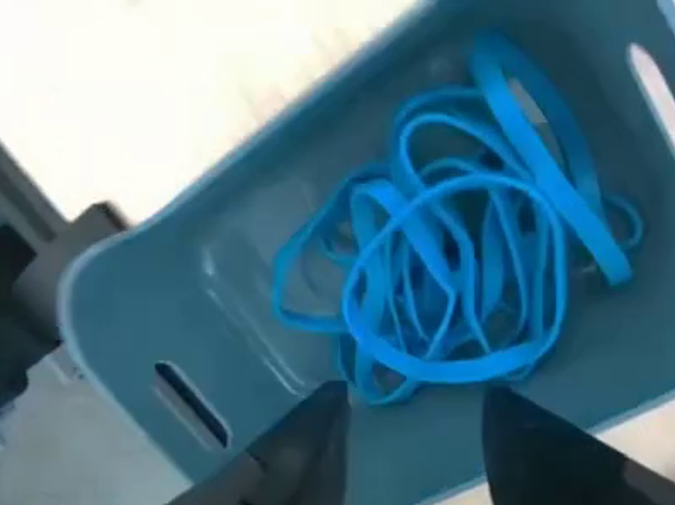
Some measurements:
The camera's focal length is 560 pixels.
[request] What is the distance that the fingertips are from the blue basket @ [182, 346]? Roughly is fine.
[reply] 93 millimetres from the fingertips.
